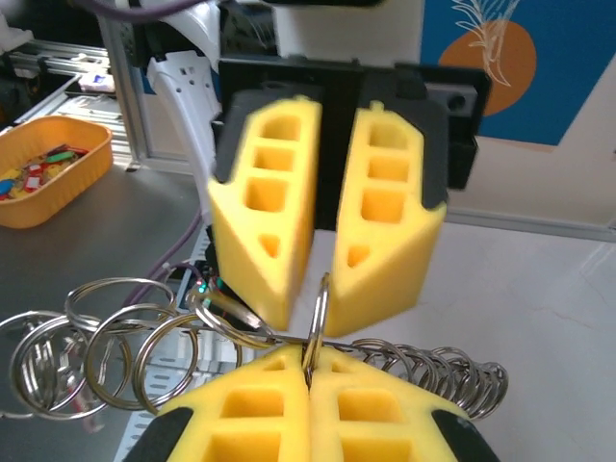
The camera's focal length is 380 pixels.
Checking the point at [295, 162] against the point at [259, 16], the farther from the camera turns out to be the point at [259, 16].
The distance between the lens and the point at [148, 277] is 21.2 in.
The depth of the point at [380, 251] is 3.3 in.
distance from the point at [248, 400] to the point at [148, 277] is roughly 20.2 in
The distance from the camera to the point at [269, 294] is 3.2 in.
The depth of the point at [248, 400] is 2.9 in.
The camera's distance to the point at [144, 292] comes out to 20.2 in.
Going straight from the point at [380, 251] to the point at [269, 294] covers 1.0 in.
